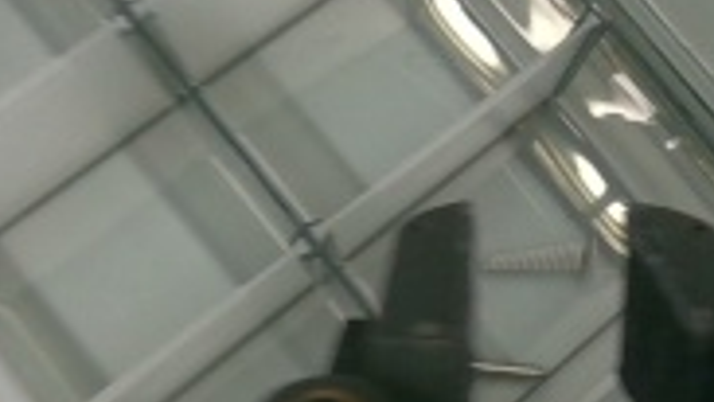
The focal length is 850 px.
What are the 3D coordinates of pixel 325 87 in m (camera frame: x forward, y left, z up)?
(0.186, 0.006, 0.024)

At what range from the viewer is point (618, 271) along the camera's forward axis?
176 millimetres

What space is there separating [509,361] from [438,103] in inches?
2.26

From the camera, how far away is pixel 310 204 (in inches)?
7.10

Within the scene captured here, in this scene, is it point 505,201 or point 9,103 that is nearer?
point 9,103

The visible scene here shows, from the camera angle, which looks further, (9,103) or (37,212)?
(37,212)

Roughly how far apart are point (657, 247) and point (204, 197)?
113 mm

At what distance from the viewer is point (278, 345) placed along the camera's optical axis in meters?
0.174

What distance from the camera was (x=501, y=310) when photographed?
0.175 m

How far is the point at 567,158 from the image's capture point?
0.594 feet

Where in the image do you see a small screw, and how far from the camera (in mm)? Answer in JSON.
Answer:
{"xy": [524, 263], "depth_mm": 177}

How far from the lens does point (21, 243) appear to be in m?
0.180

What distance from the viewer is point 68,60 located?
0.476 ft

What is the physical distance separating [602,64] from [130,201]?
105 mm

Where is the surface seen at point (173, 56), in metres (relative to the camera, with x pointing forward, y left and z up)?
(0.165, 0.033, 0.027)

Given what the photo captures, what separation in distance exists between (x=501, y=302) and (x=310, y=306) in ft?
0.130

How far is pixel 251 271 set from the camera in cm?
17.8
